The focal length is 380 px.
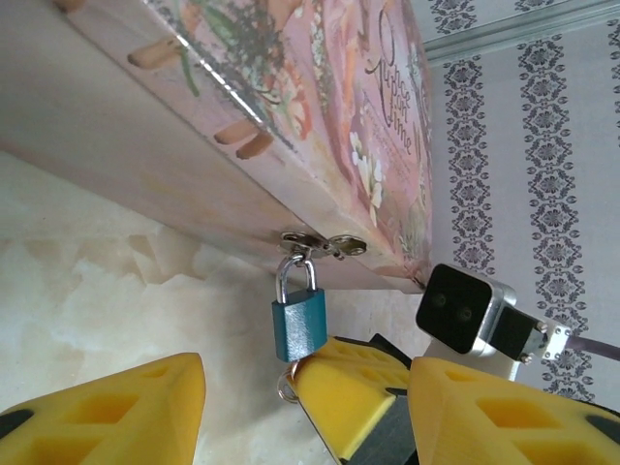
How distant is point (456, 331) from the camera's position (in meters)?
0.204

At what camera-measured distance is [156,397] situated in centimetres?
6.9

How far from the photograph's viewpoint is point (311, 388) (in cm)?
15.9

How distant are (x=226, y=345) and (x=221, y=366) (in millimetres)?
11

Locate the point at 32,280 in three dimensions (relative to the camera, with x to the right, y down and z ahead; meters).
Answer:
(-0.084, 0.014, 0.117)

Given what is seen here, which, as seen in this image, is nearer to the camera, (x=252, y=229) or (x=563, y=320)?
(x=252, y=229)

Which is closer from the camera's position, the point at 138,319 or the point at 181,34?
the point at 181,34

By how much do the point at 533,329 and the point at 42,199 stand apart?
8.47 inches

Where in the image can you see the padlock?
[298,324]

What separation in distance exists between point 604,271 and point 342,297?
1.768ft

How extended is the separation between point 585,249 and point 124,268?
2.384 ft

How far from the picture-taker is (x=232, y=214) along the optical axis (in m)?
0.138

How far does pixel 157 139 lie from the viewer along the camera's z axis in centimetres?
9.3

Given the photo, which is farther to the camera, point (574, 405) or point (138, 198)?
point (138, 198)

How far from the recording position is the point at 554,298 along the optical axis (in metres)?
0.643

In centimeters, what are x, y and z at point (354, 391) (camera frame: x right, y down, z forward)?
(2.1, 6.4, 15.6)

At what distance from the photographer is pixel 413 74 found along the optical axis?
24.0 centimetres

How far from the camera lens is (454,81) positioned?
2.497 feet
